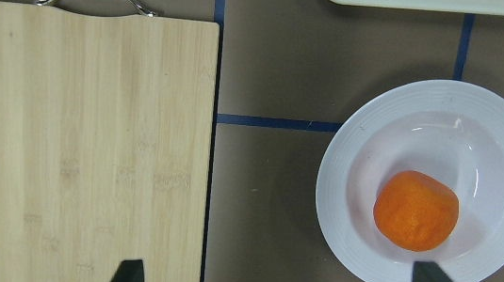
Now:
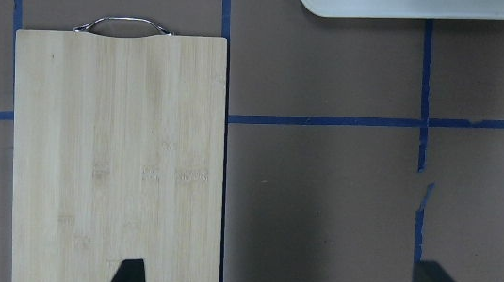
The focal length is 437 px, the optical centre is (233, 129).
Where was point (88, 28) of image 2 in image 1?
[52, 2]
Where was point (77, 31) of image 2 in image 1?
[40, 5]
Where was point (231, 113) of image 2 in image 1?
[220, 111]
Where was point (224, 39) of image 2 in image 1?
[216, 25]
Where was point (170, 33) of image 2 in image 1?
[150, 13]
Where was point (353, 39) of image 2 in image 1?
[373, 31]
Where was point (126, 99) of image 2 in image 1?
[98, 90]
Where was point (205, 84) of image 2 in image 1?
[191, 77]
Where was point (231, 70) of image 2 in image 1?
[223, 61]
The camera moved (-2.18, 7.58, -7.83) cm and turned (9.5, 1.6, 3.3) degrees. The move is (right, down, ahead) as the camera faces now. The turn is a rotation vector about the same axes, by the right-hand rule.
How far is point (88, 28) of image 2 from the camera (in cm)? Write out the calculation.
Same point in image 1: (52, 2)
Lens distortion: small
Without the rotation = (52, 2) rotated by (-9.5, -1.6, -3.3) degrees = (39, 87)
Parallax in y = 87 - 28 = 59 px
Pixels from centre = 87 - 129 = -42 px
Depth = (focal length * move down - pixels from centre * move ahead) / parallax = (437 * 7.58 - (-42) * (-7.83)) / 59 = (3312.46 - 328.86) / 59 = 2983.6 / 59 = 50.6 cm
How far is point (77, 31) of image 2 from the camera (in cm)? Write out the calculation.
Same point in image 1: (40, 5)
Lens distortion: small
Without the rotation = (40, 5) rotated by (-9.5, -1.6, -3.3) degrees = (27, 91)
Parallax in y = 91 - 31 = 60 px
Pixels from centre = 91 - 129 = -38 px
Depth = (focal length * move down - pixels from centre * move ahead) / parallax = (437 * 7.58 - (-38) * (-7.83)) / 60 = (3312.46 - 297.54) / 60 = 3014.92 / 60 = 50.2 cm
